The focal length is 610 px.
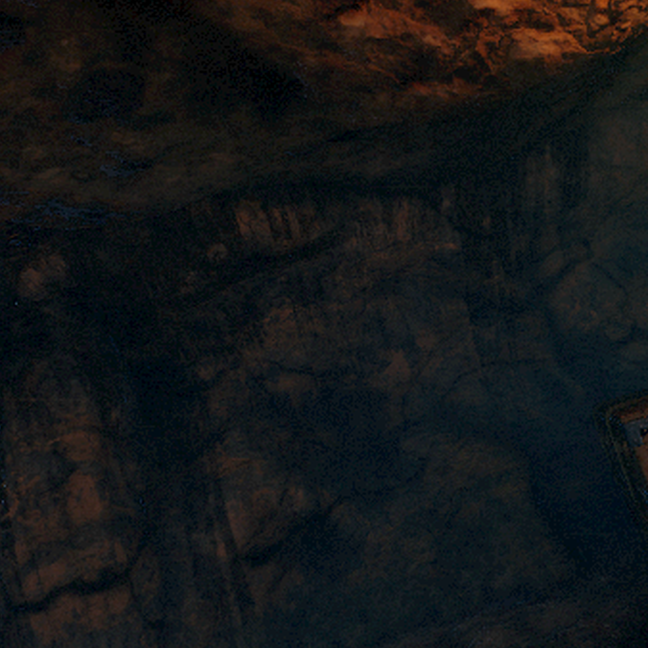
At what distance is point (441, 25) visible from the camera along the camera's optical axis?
415cm

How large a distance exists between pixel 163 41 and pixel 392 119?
190 centimetres

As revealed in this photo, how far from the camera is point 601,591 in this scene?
19.2ft

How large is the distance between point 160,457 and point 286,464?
153 centimetres

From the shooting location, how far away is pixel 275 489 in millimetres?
7372

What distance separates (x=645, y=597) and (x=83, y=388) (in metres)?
5.99

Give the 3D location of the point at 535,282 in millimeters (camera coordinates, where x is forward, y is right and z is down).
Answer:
(8800, 3195, -621)

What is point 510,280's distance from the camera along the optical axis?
8.32 m

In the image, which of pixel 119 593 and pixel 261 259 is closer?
pixel 119 593

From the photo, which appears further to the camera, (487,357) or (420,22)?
(487,357)

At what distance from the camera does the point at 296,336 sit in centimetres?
830

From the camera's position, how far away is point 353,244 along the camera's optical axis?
784 cm

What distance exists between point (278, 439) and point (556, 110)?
5285mm

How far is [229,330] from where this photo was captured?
7960 mm

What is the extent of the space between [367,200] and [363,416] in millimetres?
3344

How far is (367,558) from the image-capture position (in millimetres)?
7605

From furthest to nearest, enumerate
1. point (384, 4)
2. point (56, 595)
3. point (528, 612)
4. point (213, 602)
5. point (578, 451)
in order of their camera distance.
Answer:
1. point (578, 451)
2. point (213, 602)
3. point (56, 595)
4. point (528, 612)
5. point (384, 4)

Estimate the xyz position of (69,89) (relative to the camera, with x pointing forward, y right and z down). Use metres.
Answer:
(4.77, -1.76, -1.68)

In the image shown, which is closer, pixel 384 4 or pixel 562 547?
pixel 384 4

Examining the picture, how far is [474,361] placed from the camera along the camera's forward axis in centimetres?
902

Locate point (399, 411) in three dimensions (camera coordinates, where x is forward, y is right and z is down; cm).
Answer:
(902, 116, 129)

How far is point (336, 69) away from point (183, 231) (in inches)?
121

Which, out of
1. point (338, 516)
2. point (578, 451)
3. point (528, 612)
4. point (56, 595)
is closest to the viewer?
point (528, 612)
